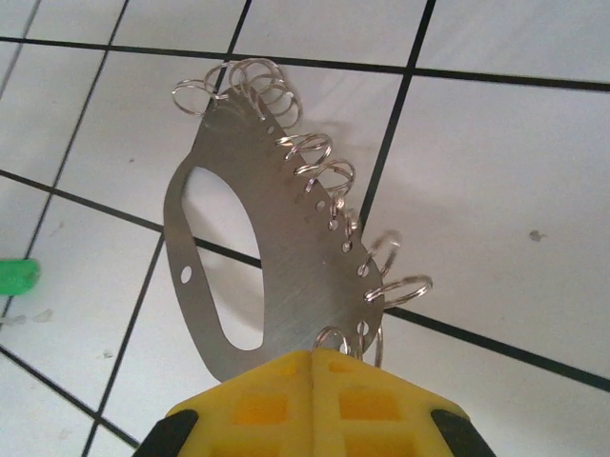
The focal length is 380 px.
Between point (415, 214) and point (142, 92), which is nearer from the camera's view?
point (415, 214)

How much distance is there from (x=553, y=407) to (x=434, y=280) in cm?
5.5

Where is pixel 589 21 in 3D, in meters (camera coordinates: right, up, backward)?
(0.107, 0.079, -0.141)

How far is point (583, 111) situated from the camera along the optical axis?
0.135 m

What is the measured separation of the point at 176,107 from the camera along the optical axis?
0.211 m

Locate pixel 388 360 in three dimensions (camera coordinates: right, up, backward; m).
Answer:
(0.032, -0.049, -0.143)

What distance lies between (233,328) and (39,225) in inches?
6.22

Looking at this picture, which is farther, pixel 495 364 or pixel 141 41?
pixel 141 41

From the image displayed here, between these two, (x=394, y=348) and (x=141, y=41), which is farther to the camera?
(x=141, y=41)

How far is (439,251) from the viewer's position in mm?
144

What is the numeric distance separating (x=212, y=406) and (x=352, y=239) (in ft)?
0.321

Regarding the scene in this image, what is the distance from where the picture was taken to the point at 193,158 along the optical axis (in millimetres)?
198

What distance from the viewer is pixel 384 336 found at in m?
0.145

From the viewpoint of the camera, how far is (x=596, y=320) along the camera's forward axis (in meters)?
0.122

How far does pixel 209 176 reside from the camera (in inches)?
7.58

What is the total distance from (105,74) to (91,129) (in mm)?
38

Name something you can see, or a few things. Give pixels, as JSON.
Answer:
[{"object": "flat silvery crescent keyring plate", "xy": [276, 248]}]

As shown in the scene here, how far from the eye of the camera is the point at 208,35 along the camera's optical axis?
0.214 metres
